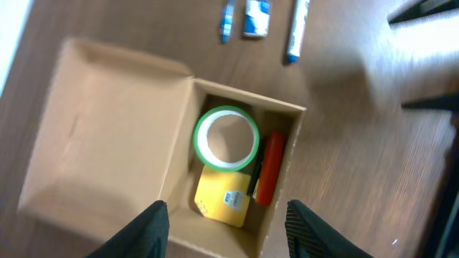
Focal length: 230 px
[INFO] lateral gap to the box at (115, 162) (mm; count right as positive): -138
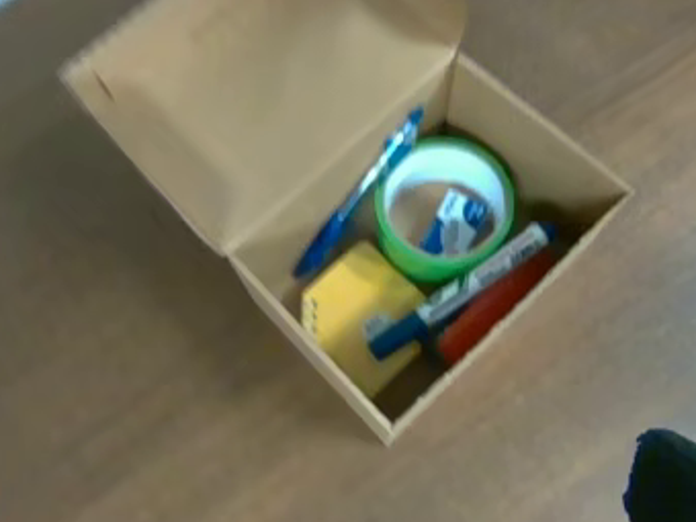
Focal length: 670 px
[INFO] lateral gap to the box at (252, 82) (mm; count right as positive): -38
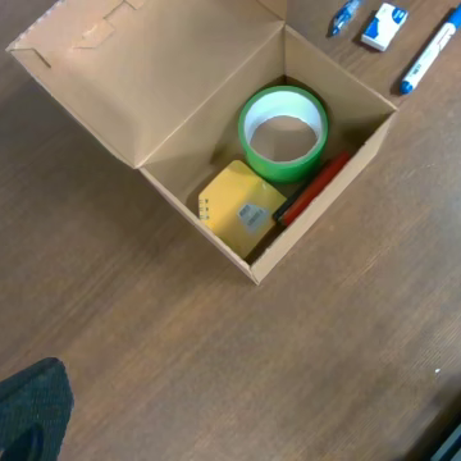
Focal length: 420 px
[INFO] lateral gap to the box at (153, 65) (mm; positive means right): -113
